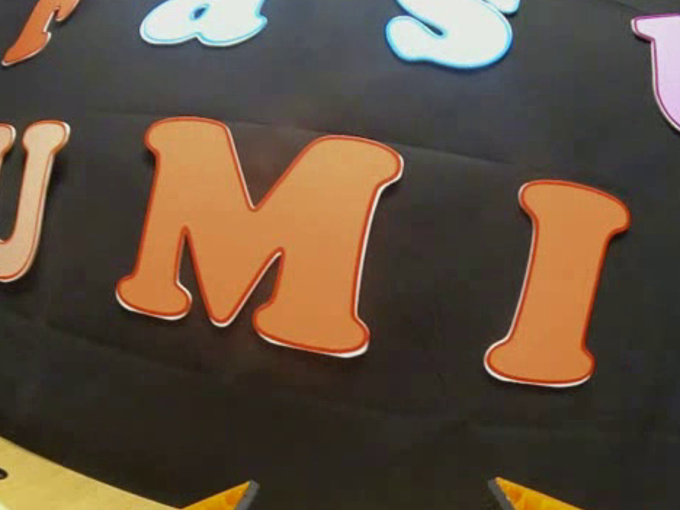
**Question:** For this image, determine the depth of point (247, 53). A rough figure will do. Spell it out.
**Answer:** sixty centimetres

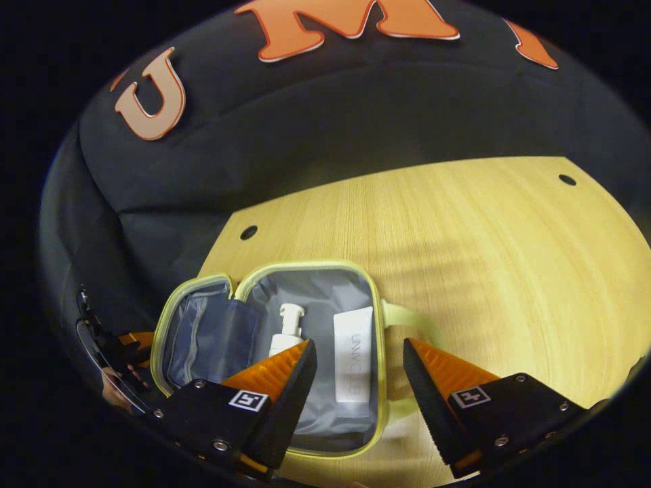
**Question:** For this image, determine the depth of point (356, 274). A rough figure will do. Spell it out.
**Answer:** twenty-seven centimetres

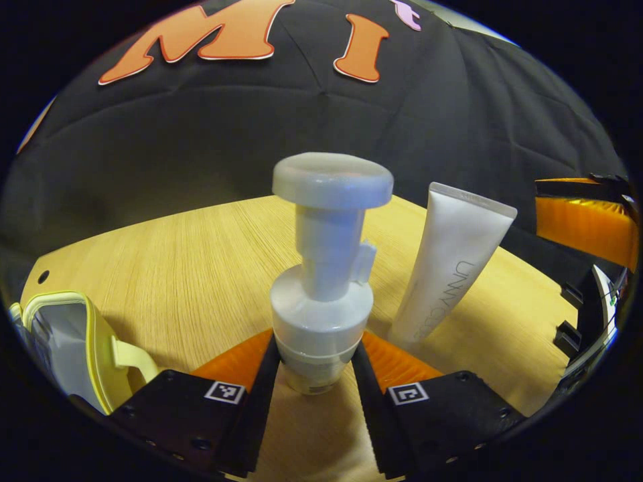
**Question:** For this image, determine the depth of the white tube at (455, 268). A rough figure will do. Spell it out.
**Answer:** twelve centimetres

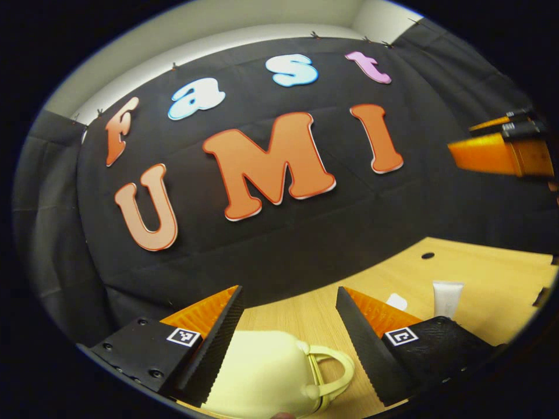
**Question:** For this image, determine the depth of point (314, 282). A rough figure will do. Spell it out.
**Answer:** sixty centimetres

